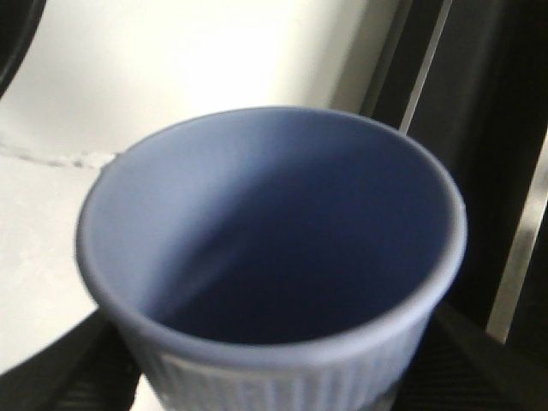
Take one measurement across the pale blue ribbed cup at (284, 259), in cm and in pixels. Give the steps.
Actual span: about 6.9 cm
Opposite edges: (77, 259), (461, 259)
Span in the image = 461 - 77 = 384 px
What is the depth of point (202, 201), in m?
0.119
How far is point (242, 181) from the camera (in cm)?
12.3
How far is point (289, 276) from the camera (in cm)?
13.9
